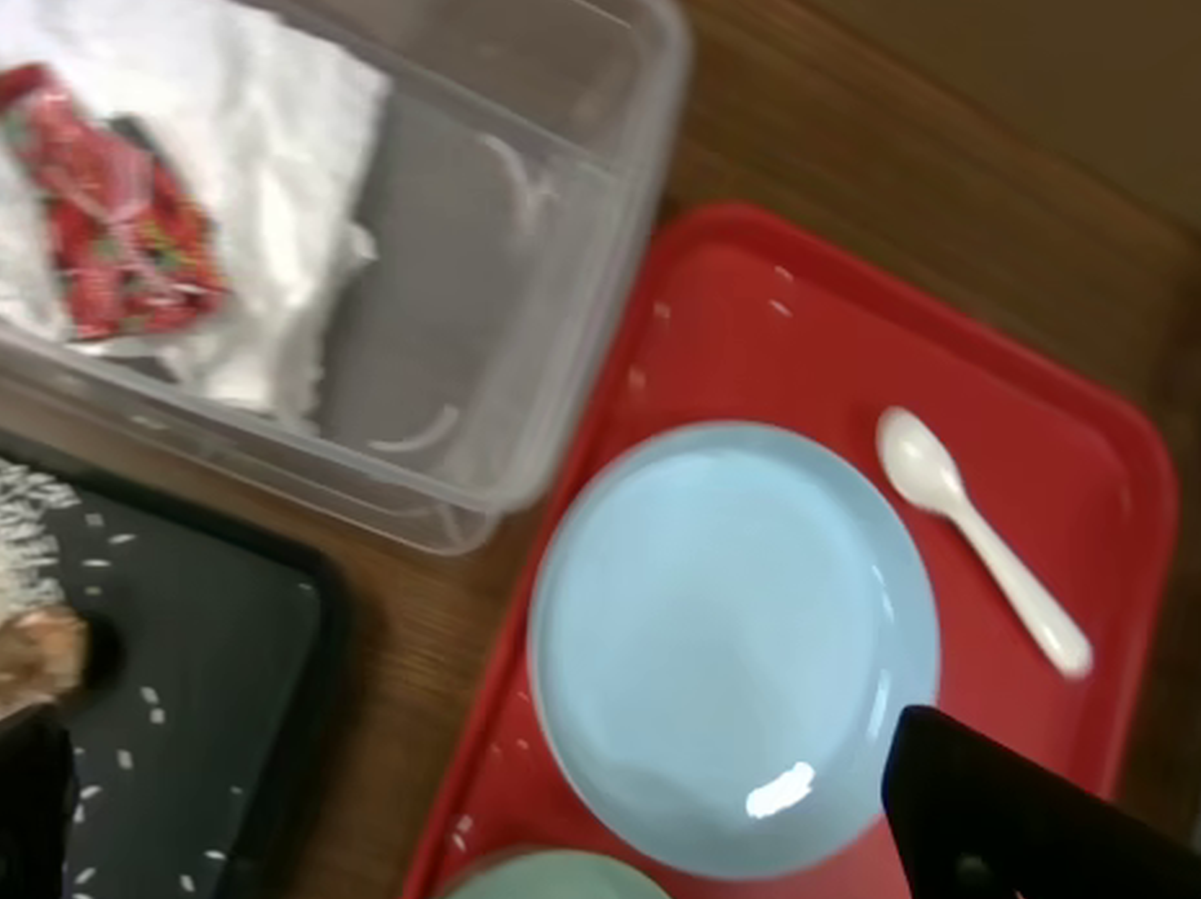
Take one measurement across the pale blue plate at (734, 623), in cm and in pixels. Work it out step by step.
True size ≈ 18.7 cm
Edges: (633, 845), (826, 451)
Size in pixels = √((826 − 633)² + (845 − 451)²) = 439 px
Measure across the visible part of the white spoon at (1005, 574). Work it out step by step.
True size ≈ 15.7 cm
Edges: (881, 419), (1084, 673)
Size in pixels = √((1084 − 881)² + (673 − 419)²) = 325 px
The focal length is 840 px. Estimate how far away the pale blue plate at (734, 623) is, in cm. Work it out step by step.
Depth = focal length × true size ÷ size in pixels = 840 × 18.7 ÷ 439 = 35.8 cm
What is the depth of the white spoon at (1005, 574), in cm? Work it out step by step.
Depth = focal length × true size ÷ size in pixels = 840 × 15.7 ÷ 325 = 40.6 cm
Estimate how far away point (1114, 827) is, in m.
0.065
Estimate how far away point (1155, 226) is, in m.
0.449
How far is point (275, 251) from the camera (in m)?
0.303
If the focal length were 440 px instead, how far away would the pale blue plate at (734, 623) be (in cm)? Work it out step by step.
Depth = focal length × true size ÷ size in pixels = 440 × 18.7 ÷ 439 = 18.7 cm
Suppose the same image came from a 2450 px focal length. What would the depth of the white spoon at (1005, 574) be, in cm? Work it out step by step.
Depth = focal length × true size ÷ size in pixels = 2450 × 15.7 ÷ 325 = 118.4 cm
